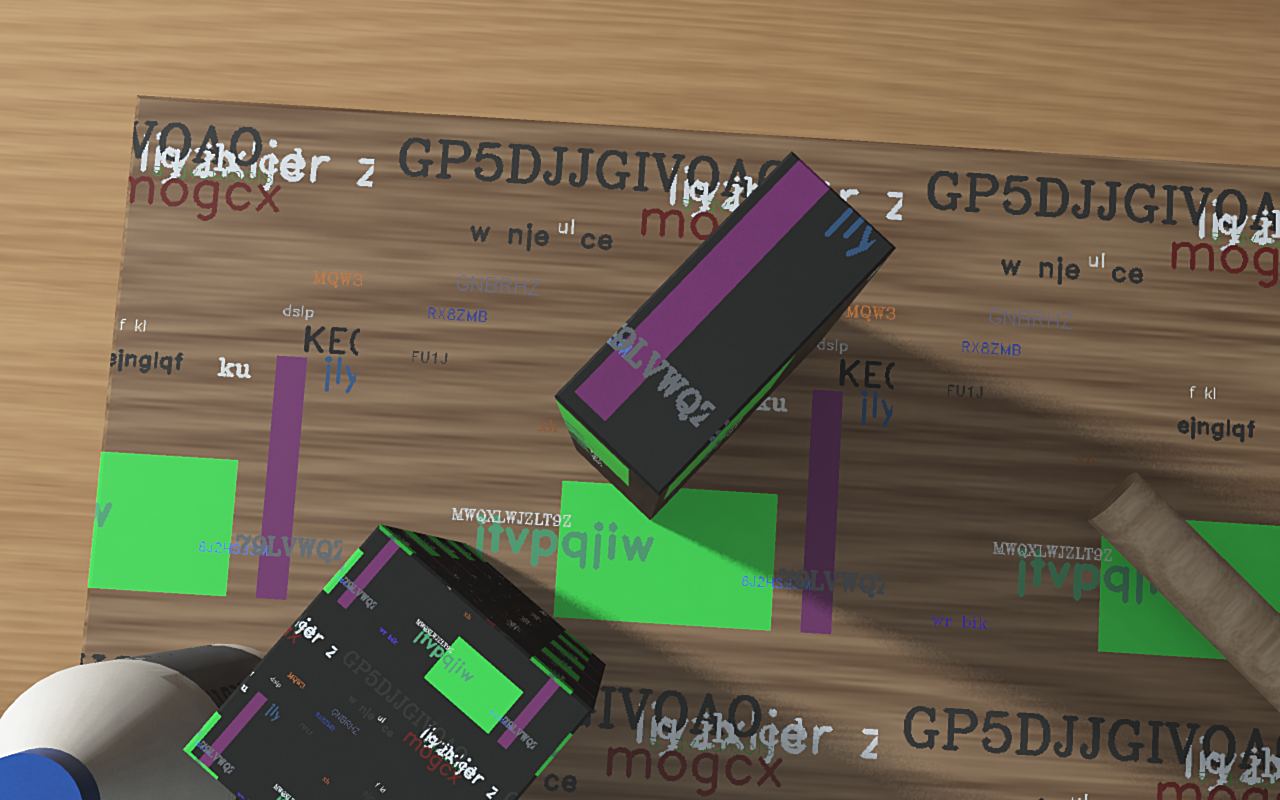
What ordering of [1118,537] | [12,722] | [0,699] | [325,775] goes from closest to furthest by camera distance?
[325,775], [12,722], [1118,537], [0,699]

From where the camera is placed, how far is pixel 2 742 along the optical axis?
43.5 cm

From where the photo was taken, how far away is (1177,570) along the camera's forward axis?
0.566m

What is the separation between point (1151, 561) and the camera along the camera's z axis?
56.9cm

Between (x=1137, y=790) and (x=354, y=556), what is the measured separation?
333 mm

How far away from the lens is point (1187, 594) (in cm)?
56.7

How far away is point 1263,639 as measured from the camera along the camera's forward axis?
563 mm

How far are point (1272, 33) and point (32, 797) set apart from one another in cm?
119.3

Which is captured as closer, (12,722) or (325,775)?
(325,775)

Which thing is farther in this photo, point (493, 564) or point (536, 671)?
point (493, 564)

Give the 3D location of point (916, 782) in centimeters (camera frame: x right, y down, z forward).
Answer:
(9.9, 13.8, 58.2)

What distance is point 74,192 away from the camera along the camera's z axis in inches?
50.58

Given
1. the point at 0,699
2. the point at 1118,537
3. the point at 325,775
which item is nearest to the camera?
the point at 325,775

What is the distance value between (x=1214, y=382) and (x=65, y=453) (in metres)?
0.938

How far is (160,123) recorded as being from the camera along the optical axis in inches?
23.87

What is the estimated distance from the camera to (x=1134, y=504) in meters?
0.568

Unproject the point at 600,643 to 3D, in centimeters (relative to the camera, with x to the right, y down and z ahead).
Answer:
(-1.4, 8.8, 58.6)

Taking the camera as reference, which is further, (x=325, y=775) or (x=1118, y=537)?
(x=1118, y=537)

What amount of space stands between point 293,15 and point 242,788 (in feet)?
3.362

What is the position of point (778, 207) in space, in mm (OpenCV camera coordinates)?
(36, -50, 423)

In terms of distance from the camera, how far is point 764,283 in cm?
42.1

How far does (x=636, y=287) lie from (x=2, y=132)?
0.872m

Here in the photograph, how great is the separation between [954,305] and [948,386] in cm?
3.0
